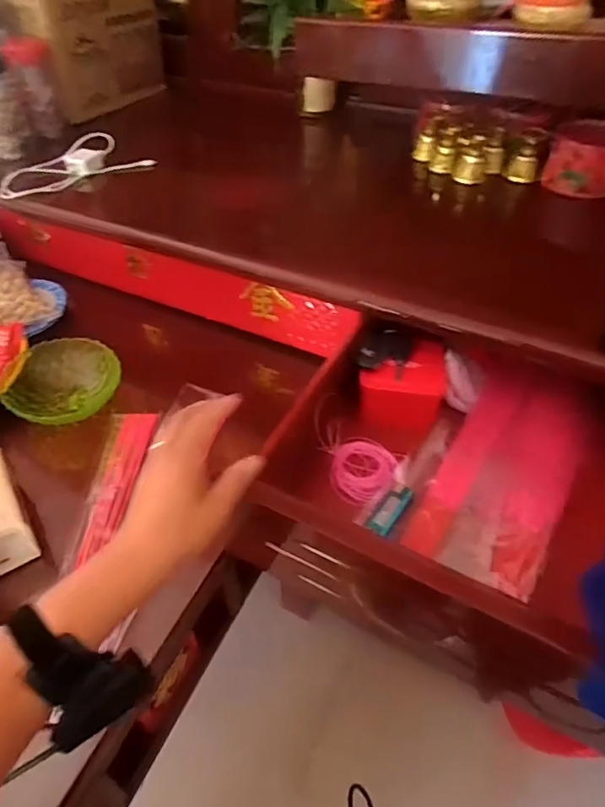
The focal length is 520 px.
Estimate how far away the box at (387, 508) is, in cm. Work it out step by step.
Edge pixels: (407, 486), (375, 533)
Physical span ≈ 5.9 cm
Span in pixels = √((407 - 375)² + (533 - 486)²) = 57 px
Depth = focal length × physical span / span in pixels = 520 × 5.9 / 57 = 53.8 cm
